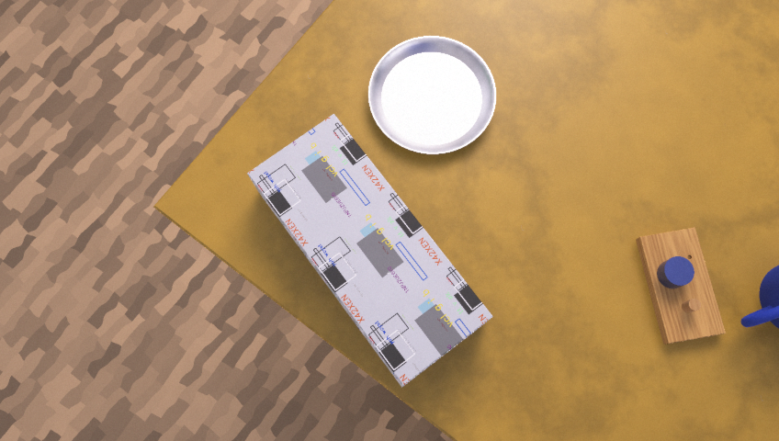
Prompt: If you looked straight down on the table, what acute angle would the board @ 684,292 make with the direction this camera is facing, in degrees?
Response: Around 10°.

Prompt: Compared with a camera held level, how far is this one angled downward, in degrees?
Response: Around 75°.

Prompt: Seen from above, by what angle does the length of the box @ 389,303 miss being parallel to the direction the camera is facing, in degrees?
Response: Around 37°.

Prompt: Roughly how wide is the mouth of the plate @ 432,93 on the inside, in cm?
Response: Around 13.6 cm.

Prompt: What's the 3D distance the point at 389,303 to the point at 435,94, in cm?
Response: Around 25.4 cm.

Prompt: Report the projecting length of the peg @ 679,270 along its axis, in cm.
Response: Around 2.1 cm.

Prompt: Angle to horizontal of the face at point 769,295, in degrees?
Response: Around 86°.

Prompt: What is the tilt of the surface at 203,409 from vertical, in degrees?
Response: Around 90°.

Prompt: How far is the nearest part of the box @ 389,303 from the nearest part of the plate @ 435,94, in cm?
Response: Around 3.9 cm.

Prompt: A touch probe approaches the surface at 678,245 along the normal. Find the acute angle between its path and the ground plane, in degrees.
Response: Around 90°.

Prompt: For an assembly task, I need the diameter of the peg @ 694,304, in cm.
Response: Around 1.2 cm.

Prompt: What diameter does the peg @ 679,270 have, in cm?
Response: Around 3.0 cm.

